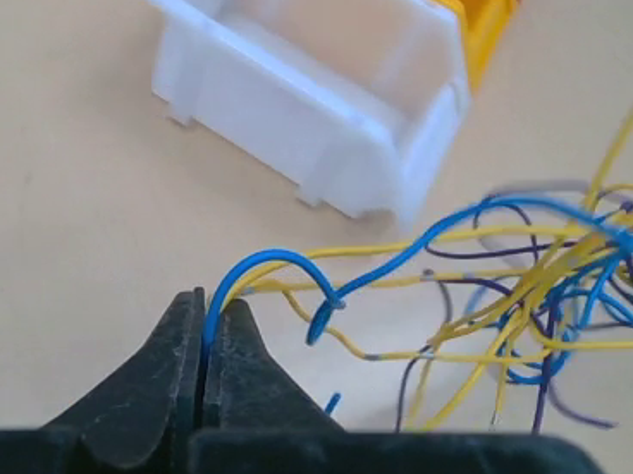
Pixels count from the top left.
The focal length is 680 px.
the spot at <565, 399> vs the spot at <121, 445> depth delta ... 33 cm
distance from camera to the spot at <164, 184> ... 37 cm
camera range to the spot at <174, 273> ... 35 cm
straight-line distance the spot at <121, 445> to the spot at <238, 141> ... 34 cm
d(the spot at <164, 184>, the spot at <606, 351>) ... 28 cm
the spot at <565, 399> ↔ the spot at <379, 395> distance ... 12 cm
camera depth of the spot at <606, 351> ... 43 cm
